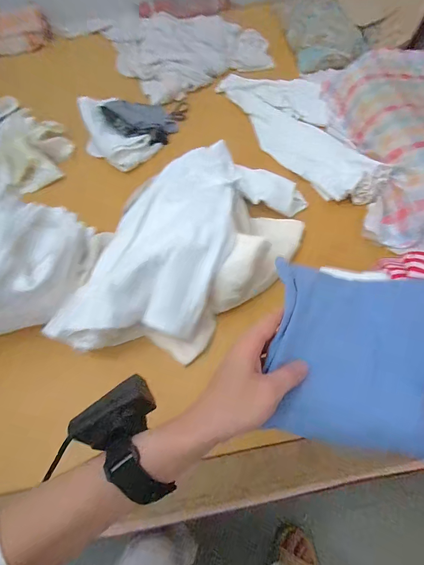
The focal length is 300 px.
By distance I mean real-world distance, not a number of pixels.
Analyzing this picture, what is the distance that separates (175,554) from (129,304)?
1.224 feet

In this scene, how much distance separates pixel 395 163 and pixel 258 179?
0.291 metres

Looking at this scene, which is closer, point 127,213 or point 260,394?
point 260,394

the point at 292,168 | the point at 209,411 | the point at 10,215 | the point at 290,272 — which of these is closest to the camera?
the point at 209,411

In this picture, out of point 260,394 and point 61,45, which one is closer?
point 260,394

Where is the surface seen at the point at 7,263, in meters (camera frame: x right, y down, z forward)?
(-0.324, -0.030, 0.480)

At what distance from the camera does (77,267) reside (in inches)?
23.65

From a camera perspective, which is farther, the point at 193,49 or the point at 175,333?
the point at 193,49

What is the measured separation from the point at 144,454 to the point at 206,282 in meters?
0.331

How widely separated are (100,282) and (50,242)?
0.125 m

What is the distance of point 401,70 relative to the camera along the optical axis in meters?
0.797

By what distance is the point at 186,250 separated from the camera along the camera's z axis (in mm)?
537

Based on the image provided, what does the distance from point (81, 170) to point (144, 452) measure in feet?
2.917

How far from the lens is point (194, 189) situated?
0.639m

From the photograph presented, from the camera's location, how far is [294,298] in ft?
0.965

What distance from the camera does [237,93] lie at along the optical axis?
953mm

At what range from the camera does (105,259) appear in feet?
1.876

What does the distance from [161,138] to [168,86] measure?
28.7 centimetres

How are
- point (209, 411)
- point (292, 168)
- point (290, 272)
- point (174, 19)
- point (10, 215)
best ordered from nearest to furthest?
point (209, 411) < point (290, 272) < point (10, 215) < point (292, 168) < point (174, 19)

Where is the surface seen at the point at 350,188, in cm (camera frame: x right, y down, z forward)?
(31.2, -21.2, 68.0)

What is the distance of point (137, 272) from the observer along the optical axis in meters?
0.528

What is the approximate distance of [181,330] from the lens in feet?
1.751

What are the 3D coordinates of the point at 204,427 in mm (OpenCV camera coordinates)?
(-6, 113, 236)
